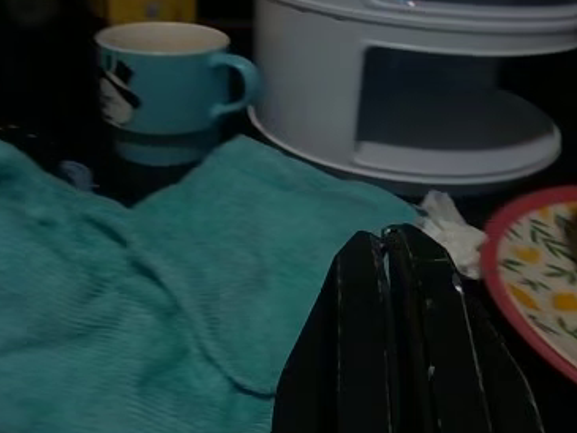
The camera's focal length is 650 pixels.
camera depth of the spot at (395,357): 7.7 cm
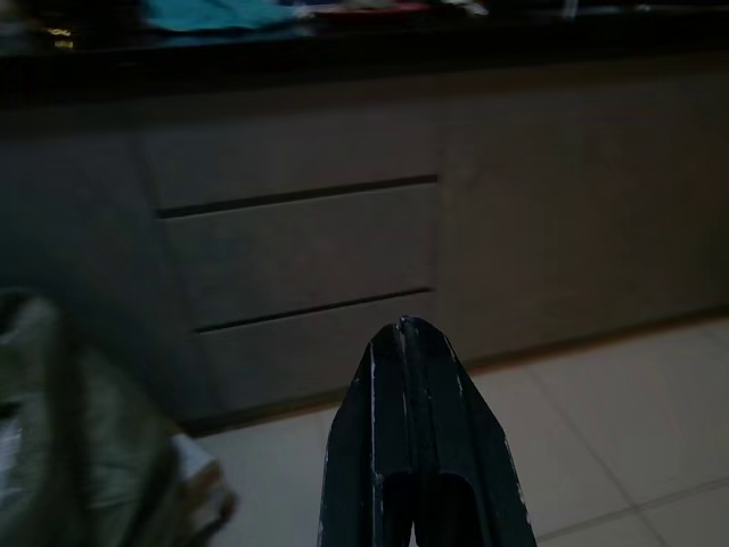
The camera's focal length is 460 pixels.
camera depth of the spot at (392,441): 7.1 cm
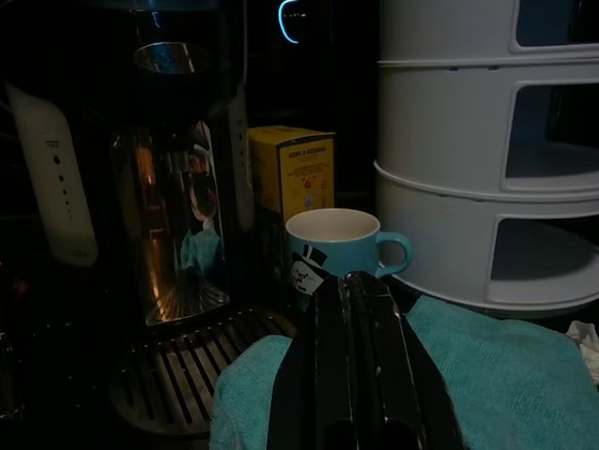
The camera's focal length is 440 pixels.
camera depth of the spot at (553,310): 35.6 cm
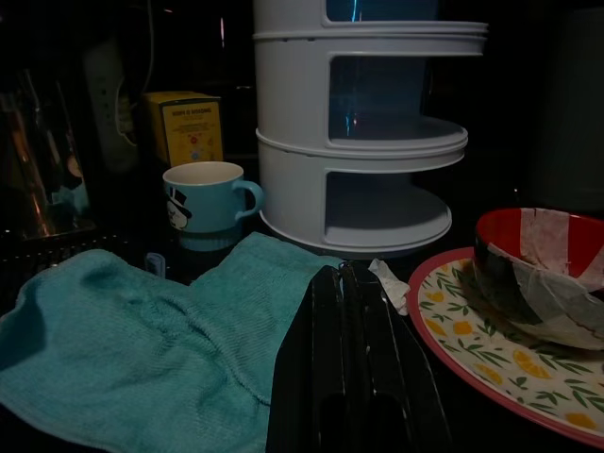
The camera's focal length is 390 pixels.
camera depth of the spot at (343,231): 40.9 cm
